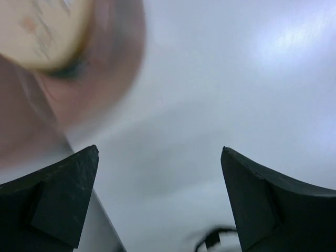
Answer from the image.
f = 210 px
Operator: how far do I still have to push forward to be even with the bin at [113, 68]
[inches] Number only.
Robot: 8.2
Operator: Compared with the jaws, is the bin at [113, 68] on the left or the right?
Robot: left
